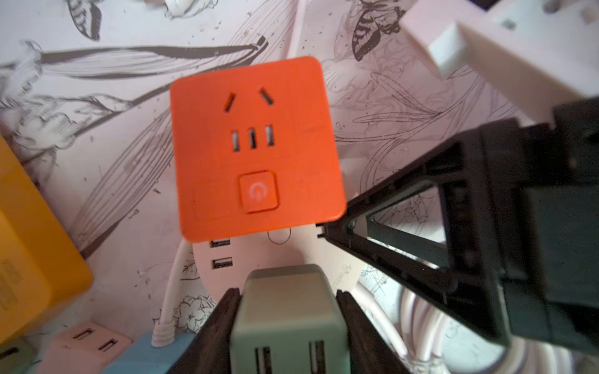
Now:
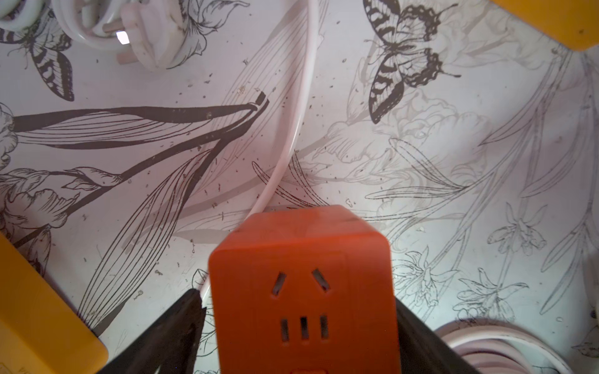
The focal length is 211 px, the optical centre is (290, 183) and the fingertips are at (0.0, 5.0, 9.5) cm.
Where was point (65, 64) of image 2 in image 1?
[96, 13]
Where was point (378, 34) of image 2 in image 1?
out of view
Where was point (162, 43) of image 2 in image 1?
out of view
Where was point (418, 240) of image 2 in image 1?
[403, 158]
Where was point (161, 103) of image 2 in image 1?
[175, 44]
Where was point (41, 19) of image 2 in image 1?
out of view
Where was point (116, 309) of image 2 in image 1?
[109, 230]
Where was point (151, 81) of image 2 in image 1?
[169, 27]
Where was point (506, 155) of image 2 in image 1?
[470, 87]
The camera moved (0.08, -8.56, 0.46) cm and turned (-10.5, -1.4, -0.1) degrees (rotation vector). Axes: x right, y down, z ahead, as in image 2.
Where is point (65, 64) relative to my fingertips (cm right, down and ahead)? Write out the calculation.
Same point in image 1: (96, 13)
Lens distortion: small
Corrected for the turn = (96, 13) rotated by (10.5, 1.4, 0.1) degrees = (70, -57)
Shift in y = -57 - 64 = -121 px
Pixels from centre = -57 - 183 = -240 px
Depth = (focal length * move down - pixels from centre * move ahead) / shift = (211 * (-8.56) - (-240) * 0.46) / (-121) = (-1806.16 - (-110.4)) / (-121) = -1695.76 / (-121) = 14.0 cm
Right of the camera ≈ -15.0 cm
Down from the camera ≈ -7.4 cm
Offset = (right, down, depth) - fingertips = (-15.0, -7.4, 14.0) - (0.0, 5.0, 9.5) = (-15.0, -12.4, 4.5) cm
Between the fingers? no
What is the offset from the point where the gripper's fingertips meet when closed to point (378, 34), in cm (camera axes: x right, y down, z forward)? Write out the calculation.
Same point in image 1: out of view, so can't triangulate
Depth by eye ≈ 14.5 cm
Right of the camera ≈ 6.1 cm
Down from the camera ≈ -9.7 cm
Offset = (right, down, depth) - fingertips = (6.1, -9.7, 14.5) - (0.0, 5.0, 9.5) = (6.1, -14.7, 5.0) cm
Between the fingers? no
